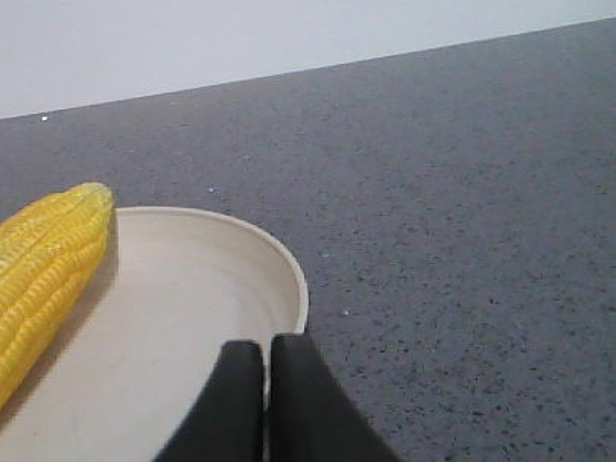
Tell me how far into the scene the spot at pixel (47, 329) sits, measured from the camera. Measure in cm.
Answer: That's 27.9 cm.
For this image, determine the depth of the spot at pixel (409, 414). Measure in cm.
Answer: That's 23.7 cm.
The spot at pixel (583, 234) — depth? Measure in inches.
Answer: I'd say 12.6 in.
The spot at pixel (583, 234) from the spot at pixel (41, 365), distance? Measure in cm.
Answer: roughly 22.3 cm
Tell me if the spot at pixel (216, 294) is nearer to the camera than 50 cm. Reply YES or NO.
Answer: YES.
